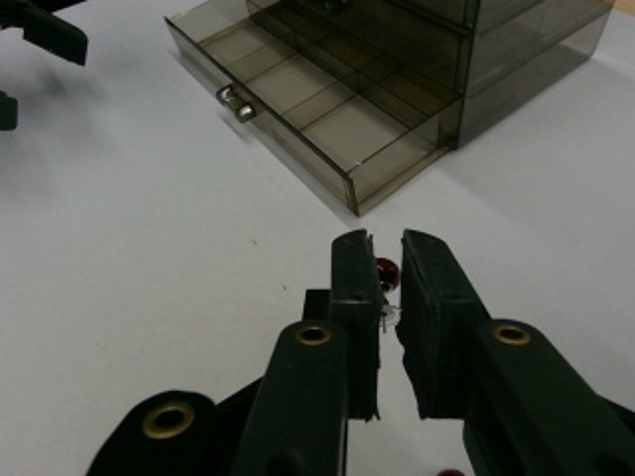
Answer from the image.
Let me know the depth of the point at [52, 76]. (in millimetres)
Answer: 363 millimetres
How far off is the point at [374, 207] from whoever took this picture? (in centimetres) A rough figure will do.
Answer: 23 centimetres
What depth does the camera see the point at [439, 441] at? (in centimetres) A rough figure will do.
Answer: 16 centimetres
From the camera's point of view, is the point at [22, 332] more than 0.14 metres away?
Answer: yes
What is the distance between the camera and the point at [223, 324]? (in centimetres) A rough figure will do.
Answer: 20 centimetres
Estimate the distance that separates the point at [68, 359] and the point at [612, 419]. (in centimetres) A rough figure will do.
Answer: 22 centimetres
